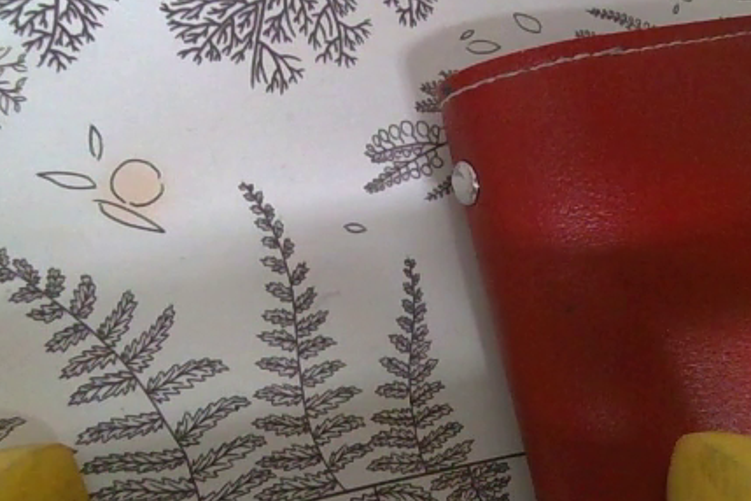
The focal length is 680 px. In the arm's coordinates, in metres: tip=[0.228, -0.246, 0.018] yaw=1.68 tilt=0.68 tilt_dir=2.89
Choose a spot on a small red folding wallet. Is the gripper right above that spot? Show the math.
Small red folding wallet: at (699, 254)
Going straight down, the gripper lands at: (374, 448)
Offset right in the picture ≈ 0.044 m
Offset up in the picture ≈ 0.028 m
Picture right, in the arm's axes = (cos(yaw), sin(yaw)) = (cos(1.68), sin(1.68)) = (-0.109, 0.994)
Picture up, in the arm's axes = (-sin(yaw), cos(yaw)) = (-0.994, -0.109)
Move = offset right × picture right + offset up × picture up = 0.044 × (-0.109, 0.994) + 0.028 × (-0.994, -0.109) = (-0.033, 0.041) m
Goal = tip + move = (0.228, -0.246) + (-0.033, 0.041) = (0.195, -0.205) m
Length of the move = √((-0.033)² + 0.041²) = 0.053 m
Lined up (within 0.02 m)? 0.053 ≥ 0.02, so no
